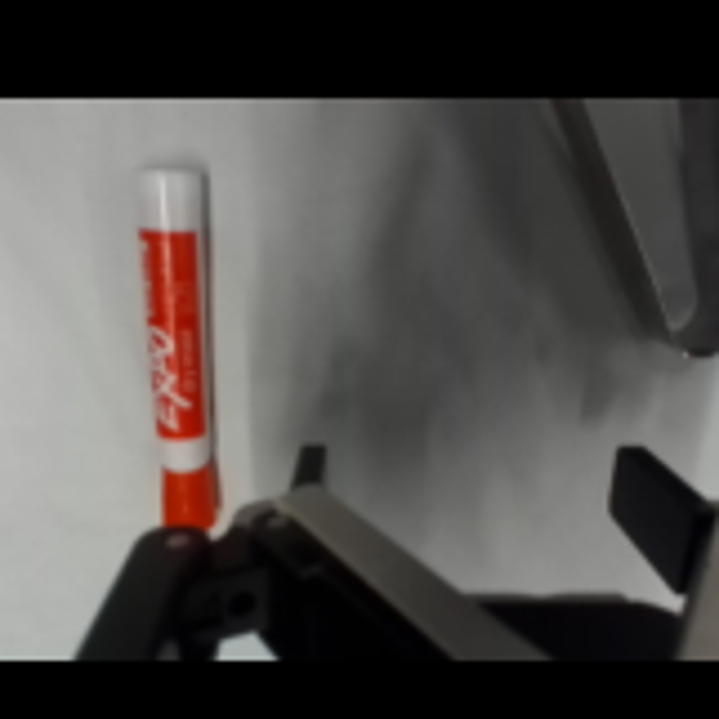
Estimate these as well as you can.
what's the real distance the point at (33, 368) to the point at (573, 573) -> about 21.5 cm
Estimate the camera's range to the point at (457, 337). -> about 18.3 cm
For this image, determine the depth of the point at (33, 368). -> about 18.3 cm
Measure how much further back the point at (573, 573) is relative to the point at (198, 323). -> about 4.3 cm
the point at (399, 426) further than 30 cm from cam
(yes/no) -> no
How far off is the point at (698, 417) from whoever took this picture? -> about 19.4 cm
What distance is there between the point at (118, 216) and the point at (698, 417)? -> about 20.9 cm
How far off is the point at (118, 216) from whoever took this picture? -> about 17.0 cm
